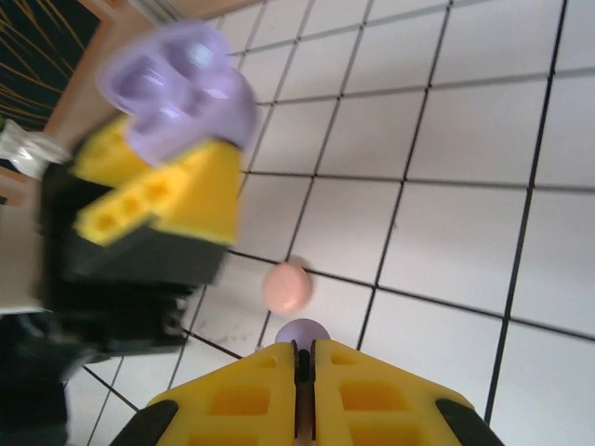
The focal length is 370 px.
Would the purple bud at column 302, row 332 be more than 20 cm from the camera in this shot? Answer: No
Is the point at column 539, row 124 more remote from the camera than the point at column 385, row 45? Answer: No
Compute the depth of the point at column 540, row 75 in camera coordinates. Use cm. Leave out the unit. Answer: 29.9
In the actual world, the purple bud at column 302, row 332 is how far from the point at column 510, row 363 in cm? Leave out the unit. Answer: 21.6
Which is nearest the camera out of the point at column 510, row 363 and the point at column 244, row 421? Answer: point at column 244, row 421
